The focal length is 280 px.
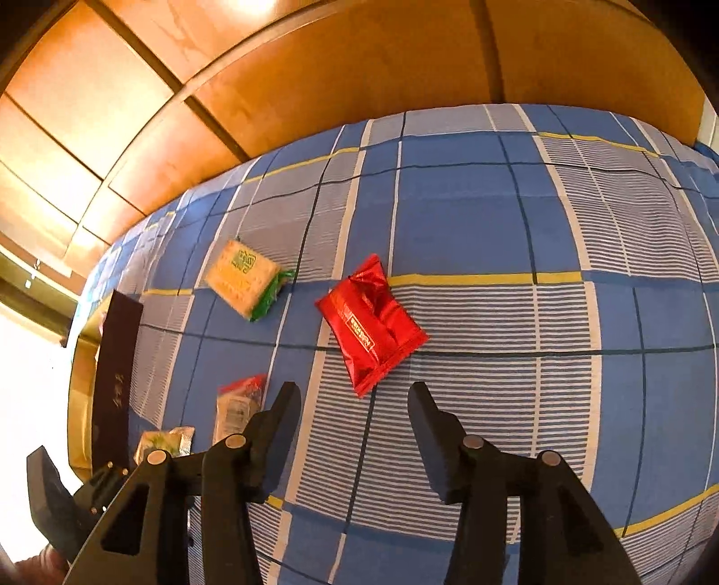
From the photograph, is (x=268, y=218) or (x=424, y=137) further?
(x=268, y=218)

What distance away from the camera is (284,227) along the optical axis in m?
0.240

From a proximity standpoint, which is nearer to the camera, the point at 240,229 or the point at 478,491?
the point at 478,491

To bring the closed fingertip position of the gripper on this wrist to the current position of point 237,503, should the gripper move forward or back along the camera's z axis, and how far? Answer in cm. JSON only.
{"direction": "back", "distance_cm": 7.9}

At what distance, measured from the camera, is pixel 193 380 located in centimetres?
21.6

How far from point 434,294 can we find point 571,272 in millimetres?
92

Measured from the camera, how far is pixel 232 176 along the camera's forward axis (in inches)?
13.22

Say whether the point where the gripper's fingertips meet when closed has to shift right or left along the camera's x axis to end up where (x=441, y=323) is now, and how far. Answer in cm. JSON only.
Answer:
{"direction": "right", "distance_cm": 5.0}

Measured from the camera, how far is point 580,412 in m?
0.103

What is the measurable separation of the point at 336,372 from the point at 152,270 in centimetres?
35.4

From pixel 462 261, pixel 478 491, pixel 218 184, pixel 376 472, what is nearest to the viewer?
pixel 478 491

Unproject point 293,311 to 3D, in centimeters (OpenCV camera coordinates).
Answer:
(-4.5, -0.2, 20.0)

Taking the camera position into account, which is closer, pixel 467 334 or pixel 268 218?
pixel 467 334

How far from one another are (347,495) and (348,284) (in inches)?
4.98

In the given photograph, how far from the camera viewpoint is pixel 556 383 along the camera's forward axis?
0.115 m

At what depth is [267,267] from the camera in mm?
204

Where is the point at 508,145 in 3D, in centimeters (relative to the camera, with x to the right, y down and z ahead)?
(13.4, -14.8, 18.0)

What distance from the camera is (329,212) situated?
0.224 m

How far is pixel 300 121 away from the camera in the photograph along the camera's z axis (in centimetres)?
30.5

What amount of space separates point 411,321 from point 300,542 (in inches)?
6.10

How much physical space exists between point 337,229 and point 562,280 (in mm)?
168

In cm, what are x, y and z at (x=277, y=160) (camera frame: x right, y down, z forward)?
(-9.6, -19.4, 30.2)

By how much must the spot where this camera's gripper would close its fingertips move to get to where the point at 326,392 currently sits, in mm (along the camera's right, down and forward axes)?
(-18, 12, 37)

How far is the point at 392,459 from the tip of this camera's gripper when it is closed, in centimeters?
4.7

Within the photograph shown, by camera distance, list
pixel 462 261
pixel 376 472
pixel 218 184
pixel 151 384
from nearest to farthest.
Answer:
pixel 376 472 → pixel 462 261 → pixel 151 384 → pixel 218 184

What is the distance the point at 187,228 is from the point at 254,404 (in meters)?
0.296

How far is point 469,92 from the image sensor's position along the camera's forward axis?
8.84 inches
